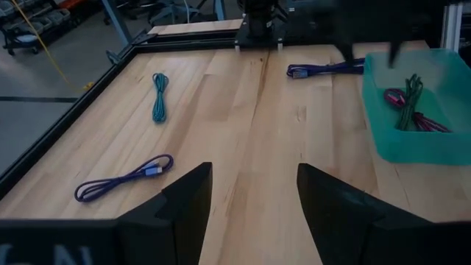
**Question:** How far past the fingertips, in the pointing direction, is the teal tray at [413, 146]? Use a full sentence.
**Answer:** Looking down the gripper's axis, the fingertips are behind the teal tray by 7 inches.

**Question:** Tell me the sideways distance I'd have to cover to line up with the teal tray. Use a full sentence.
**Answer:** The lateral offset of the teal tray from the gripper fingertips is 8 inches to the right.

